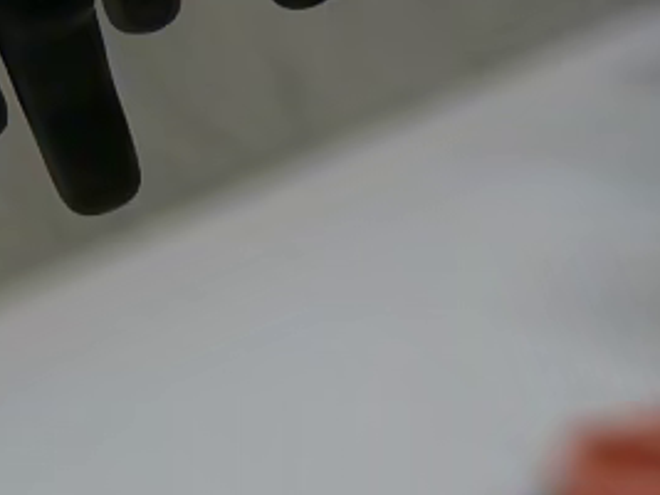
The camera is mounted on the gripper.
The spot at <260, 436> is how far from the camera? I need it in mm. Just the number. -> 459
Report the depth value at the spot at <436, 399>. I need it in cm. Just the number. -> 45.3
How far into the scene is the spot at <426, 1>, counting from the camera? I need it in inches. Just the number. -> 34.3
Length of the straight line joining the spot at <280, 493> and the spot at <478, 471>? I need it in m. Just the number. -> 0.087
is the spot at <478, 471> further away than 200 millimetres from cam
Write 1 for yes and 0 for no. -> 1
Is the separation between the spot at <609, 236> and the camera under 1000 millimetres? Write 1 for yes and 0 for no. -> 1
